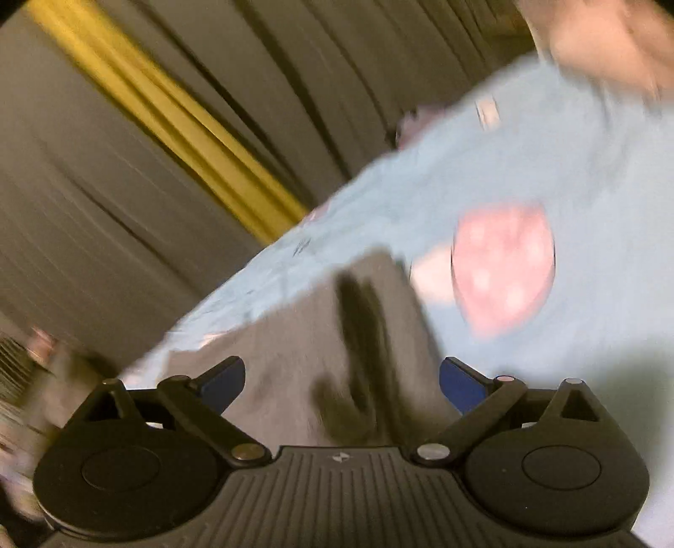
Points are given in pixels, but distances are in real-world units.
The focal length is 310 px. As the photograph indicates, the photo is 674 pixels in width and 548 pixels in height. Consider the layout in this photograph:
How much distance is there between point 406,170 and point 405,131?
72.8cm

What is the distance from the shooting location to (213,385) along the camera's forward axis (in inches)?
3.99

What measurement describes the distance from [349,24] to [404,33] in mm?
207

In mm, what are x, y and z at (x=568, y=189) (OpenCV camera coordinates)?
(209, -92, 227)

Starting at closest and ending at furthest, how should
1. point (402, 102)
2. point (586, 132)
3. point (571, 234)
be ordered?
point (571, 234), point (586, 132), point (402, 102)

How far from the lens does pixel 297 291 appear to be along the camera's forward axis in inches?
16.44

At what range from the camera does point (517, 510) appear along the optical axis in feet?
0.122

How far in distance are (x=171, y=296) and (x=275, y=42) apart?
1161 millimetres

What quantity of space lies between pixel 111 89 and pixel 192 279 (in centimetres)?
90.3

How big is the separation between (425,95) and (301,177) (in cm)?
58.3

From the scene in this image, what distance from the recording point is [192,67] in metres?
0.809

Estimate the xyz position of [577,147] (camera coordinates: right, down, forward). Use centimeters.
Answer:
(25.4, -15.3, 24.6)

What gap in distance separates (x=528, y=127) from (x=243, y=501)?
1.468ft

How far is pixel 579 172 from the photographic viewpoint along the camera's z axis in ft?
0.745

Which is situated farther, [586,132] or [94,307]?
[94,307]

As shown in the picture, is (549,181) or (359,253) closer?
(549,181)

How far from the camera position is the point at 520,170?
28.9 cm

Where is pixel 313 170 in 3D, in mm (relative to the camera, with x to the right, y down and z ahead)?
(-112, -451, 1142)

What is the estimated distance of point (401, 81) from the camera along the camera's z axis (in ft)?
3.214

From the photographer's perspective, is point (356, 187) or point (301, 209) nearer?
point (356, 187)

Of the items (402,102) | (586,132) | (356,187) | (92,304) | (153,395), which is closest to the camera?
(153,395)

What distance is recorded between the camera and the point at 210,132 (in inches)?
36.76

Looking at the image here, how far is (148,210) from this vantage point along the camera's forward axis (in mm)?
1071
